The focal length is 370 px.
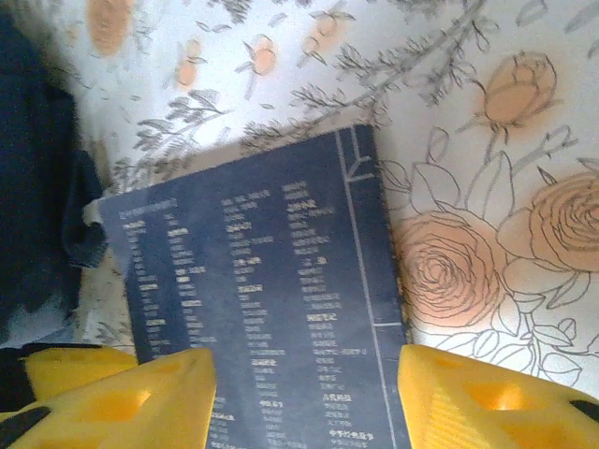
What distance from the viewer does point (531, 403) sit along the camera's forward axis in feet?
0.21

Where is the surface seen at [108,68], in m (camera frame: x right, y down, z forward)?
(-0.112, -0.089, 0.208)

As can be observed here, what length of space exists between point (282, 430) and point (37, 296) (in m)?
0.16

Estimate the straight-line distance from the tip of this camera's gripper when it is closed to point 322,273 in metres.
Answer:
0.04

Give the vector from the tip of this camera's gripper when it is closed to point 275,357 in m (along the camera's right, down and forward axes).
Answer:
(-0.011, 0.016, 0.048)

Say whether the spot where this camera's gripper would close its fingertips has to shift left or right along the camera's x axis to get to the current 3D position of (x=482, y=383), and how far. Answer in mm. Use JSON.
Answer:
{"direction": "right", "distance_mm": 34}

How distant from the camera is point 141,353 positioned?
17.7 centimetres

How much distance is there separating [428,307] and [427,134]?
5.6 cm

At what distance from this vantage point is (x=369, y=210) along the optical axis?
11.8cm

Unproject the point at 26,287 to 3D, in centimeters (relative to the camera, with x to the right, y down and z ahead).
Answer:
(-15.4, 3.6, 20.2)

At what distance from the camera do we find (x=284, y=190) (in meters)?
0.13

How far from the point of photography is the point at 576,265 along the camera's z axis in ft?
0.32

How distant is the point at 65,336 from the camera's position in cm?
26.1

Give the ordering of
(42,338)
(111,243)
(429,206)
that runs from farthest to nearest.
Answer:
1. (42,338)
2. (111,243)
3. (429,206)

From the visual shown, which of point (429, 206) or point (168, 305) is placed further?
point (168, 305)

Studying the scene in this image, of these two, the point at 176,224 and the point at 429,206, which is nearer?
the point at 429,206

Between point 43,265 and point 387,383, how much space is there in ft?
0.64

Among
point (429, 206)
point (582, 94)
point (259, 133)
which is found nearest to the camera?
point (582, 94)

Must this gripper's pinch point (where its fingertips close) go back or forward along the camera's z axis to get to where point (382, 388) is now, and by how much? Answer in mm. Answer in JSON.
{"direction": "forward", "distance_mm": 30}

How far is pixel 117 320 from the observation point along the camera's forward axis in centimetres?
23.6

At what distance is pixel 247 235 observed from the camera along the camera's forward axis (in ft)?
0.46

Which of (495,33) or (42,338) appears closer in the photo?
(495,33)

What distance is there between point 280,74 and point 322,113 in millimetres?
25

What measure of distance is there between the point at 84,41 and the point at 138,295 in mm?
160

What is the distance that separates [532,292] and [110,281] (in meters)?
0.23

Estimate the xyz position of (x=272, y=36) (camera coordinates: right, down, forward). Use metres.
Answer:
(-0.012, -0.074, 0.142)

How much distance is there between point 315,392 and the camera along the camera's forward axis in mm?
134
